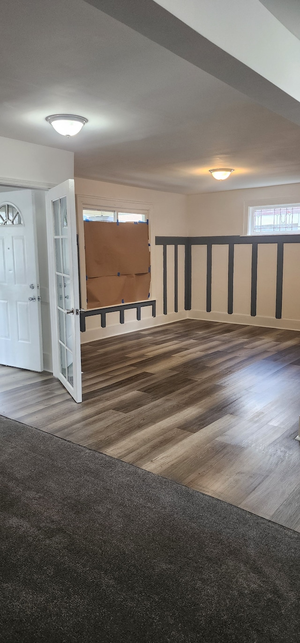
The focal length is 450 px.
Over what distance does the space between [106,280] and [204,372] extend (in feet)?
8.49

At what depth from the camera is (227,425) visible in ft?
12.2

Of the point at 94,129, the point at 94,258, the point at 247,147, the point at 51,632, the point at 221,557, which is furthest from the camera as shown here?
the point at 94,258

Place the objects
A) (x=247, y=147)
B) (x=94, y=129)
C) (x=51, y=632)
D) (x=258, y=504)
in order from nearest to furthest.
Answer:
1. (x=51, y=632)
2. (x=258, y=504)
3. (x=94, y=129)
4. (x=247, y=147)

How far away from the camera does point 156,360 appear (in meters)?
5.88

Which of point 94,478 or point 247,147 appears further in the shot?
point 247,147

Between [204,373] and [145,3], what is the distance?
14.0ft

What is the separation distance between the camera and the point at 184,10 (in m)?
1.42

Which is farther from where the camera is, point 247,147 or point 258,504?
point 247,147

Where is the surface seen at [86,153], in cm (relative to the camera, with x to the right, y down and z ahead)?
(-67, -177, 476)

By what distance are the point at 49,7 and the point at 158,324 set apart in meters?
6.67

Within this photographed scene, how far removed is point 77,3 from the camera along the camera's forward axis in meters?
1.90

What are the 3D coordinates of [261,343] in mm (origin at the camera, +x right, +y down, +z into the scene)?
(1673, 335, 6785)

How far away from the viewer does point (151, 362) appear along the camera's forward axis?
5.78 metres

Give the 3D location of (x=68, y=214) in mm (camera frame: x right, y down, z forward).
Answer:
(-718, -936, 3961)

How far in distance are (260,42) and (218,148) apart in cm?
274

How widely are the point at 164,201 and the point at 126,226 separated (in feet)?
4.02

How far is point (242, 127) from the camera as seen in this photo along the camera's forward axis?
3777mm

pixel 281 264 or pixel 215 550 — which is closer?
pixel 215 550

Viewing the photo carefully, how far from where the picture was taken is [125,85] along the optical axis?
2830 mm

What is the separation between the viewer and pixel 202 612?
1.81 metres

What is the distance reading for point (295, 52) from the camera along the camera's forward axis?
2279 mm

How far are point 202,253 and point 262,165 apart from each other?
3.19m
